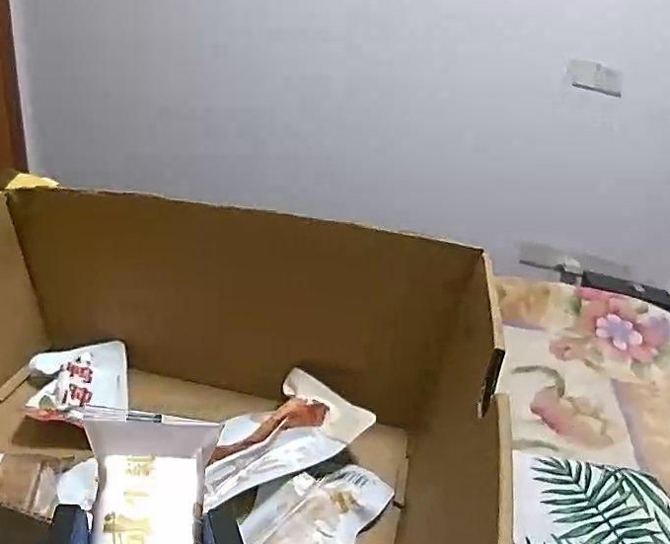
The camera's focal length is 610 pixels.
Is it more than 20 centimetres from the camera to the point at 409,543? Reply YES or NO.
YES.
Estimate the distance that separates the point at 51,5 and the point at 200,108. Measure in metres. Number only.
0.667
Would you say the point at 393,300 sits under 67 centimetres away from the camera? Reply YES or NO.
YES.
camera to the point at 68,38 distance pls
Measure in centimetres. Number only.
190.2
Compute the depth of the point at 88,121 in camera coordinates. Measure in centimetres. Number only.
203.2
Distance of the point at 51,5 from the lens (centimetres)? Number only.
185.3
